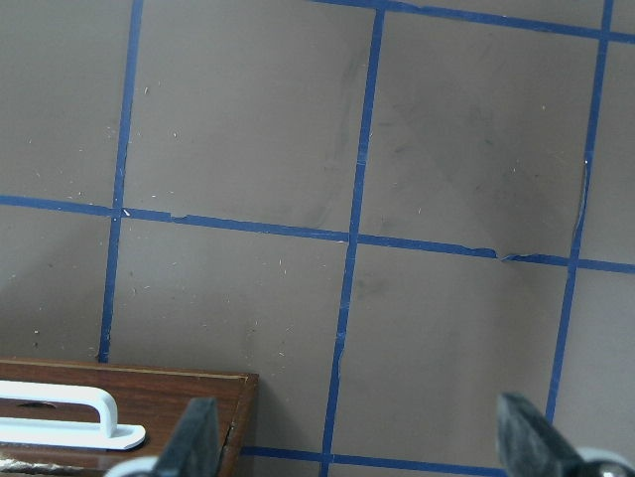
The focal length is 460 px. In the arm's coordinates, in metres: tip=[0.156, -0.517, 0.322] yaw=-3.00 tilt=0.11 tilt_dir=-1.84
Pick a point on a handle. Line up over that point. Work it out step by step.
Handle: at (95, 397)
Where the gripper would land: (320, 294)
Error right in the picture ≈ -0.180 m
Error up in the picture ≈ -0.060 m
Picture right, in the arm's axes = (cos(yaw), sin(yaw)) = (cos(-3.00), sin(-3.00)) = (-0.990, -0.141)
Picture up, in the arm's axes = (-sin(yaw), cos(yaw)) = (0.141, -0.990)
Move = error right × picture right + error up × picture up = -0.180 × (-0.990, -0.141) + (-0.060) × (0.141, -0.990) = (0.170, 0.085) m
Target = tip + move = (0.156, -0.517) + (0.170, 0.085) = (0.326, -0.432) m
Distance to move = √(0.170² + 0.085²) = 0.190 m
Already lined up (within 0.02 m)? 0.190 ≥ 0.02, so no
